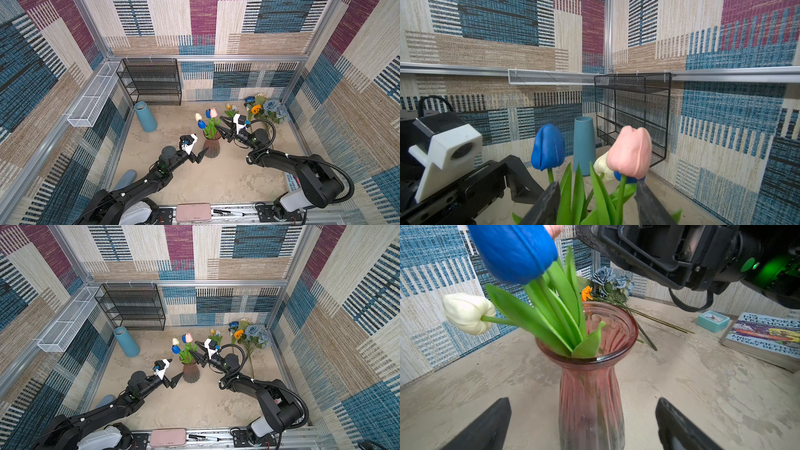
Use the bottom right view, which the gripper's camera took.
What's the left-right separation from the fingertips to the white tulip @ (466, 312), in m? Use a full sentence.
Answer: The off-center distance of the white tulip @ (466, 312) from the gripper centerline is 0.095m left.
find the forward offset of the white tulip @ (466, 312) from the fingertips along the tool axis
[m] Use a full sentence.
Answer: Looking down the gripper's axis, the fingertips are behind the white tulip @ (466, 312) by 0.057m.
